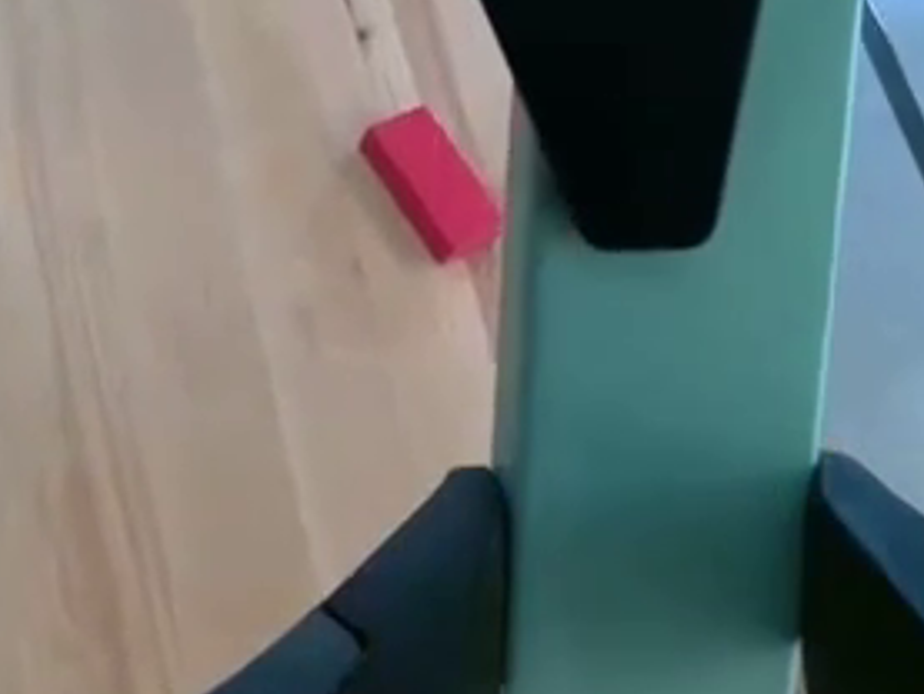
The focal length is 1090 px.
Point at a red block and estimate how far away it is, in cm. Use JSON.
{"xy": [405, 145], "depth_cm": 43.4}
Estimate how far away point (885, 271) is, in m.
1.833
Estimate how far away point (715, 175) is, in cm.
9.0
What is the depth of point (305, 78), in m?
0.443
